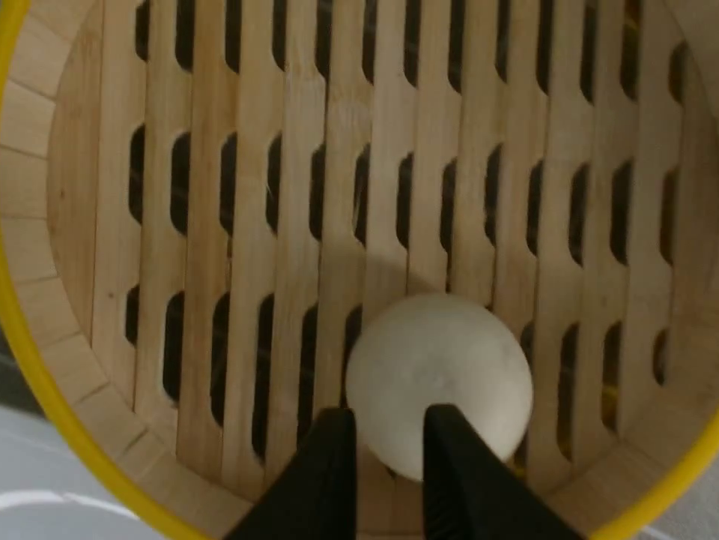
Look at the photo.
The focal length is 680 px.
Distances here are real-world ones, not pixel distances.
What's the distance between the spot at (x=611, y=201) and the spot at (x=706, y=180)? approx. 1.2 inches
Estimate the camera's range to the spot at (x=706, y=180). approx. 8.8 inches
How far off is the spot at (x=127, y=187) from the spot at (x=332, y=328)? approx. 3.2 inches
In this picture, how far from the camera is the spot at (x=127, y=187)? approx. 8.7 inches
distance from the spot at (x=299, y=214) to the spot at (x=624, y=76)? approx. 4.6 inches
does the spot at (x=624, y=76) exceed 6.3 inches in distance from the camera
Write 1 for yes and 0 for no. 1
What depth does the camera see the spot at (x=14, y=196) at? approx. 8.0 inches
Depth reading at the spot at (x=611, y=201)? approx. 8.9 inches
